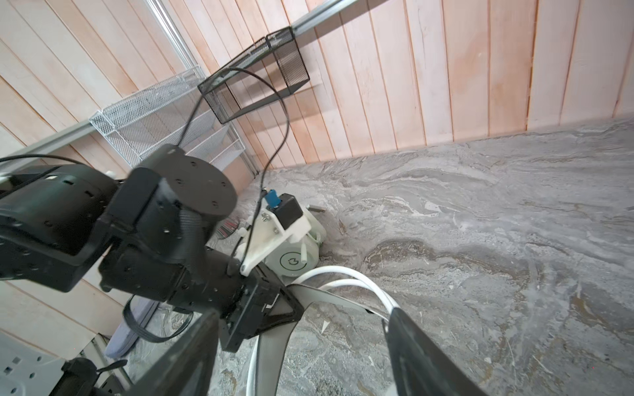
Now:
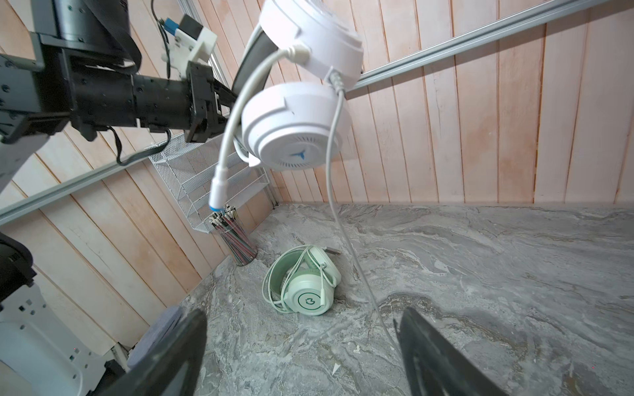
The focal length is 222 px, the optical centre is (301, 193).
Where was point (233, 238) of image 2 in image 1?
hidden
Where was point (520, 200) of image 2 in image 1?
[513, 129]
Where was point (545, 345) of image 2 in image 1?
[548, 270]
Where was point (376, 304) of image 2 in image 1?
[365, 255]
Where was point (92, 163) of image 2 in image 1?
[24, 140]
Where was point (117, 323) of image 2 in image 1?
[93, 313]
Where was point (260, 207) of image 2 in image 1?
[239, 177]
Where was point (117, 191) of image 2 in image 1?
hidden
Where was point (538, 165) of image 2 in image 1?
[532, 85]
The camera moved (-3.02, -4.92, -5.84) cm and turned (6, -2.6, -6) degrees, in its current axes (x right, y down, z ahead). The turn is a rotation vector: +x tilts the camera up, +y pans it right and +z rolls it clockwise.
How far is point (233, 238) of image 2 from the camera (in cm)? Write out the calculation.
Match in image 1: hidden, so can't triangulate
Estimated depth ≈ 72.1 cm
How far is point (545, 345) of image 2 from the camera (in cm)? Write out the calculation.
Match in image 1: (548, 270)
Lens distortion: small, but non-square pixels can throw off triangulation
Estimated depth ≈ 31.6 cm
